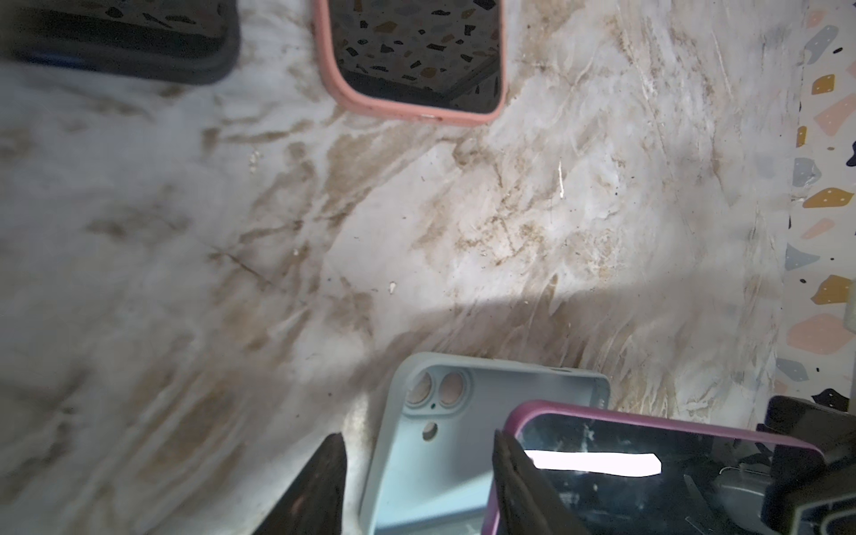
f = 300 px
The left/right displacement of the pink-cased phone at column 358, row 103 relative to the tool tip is 0.8 in to the left.
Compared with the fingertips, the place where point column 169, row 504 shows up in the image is lower.
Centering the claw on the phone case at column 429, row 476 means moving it 0.2 in to the right and 1.7 in down.
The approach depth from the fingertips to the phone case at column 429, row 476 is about 0.8 in.
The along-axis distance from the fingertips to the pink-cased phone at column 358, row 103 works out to 1.9 in.
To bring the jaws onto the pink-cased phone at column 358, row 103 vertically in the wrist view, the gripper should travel 3.6 in up.
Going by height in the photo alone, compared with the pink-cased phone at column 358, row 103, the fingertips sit lower.
